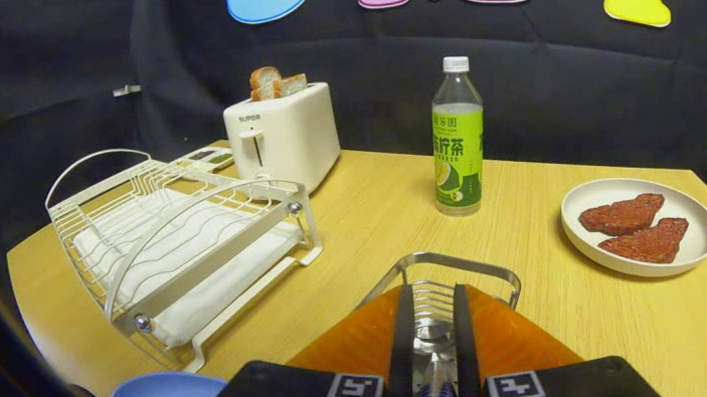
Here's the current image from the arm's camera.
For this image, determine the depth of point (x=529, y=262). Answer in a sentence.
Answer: The distance from the camera to point (x=529, y=262) is 294 millimeters.
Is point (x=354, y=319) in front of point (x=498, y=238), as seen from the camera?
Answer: Yes.
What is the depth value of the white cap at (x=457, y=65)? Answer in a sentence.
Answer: The range from the camera to the white cap at (x=457, y=65) is 317 millimeters.
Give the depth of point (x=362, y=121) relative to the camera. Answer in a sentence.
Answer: Point (x=362, y=121) has a depth from the camera of 707 millimeters.
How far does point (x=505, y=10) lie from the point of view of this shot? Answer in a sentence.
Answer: Relative to the camera, point (x=505, y=10) sits at a depth of 466 millimeters.
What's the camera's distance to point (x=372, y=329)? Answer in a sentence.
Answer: The estimated depth of point (x=372, y=329) from the camera is 112 millimeters.
